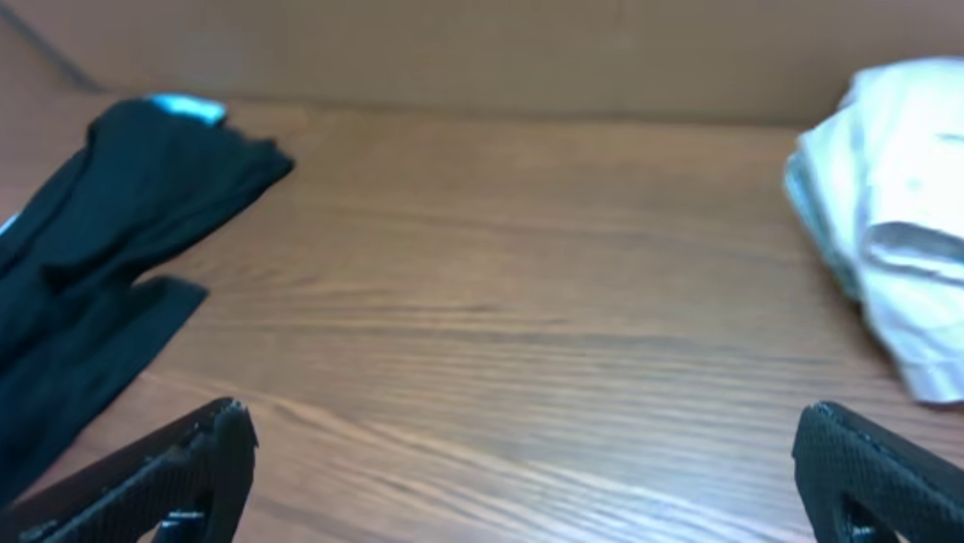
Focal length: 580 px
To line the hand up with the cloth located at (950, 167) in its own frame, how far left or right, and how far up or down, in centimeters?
Shift 29.3 cm to the right and 6.1 cm down.
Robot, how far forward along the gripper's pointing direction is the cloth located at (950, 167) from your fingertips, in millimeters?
Close to 306 mm.
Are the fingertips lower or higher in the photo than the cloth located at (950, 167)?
The fingertips are lower in the photo.
